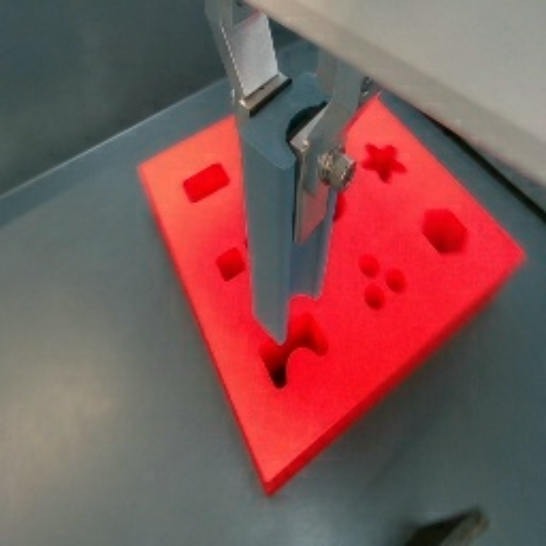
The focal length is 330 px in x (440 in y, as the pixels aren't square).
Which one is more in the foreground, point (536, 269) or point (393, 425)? Point (393, 425)
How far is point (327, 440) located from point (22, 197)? 359 millimetres
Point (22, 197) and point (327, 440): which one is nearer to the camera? Point (327, 440)
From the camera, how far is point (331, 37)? 76 millimetres
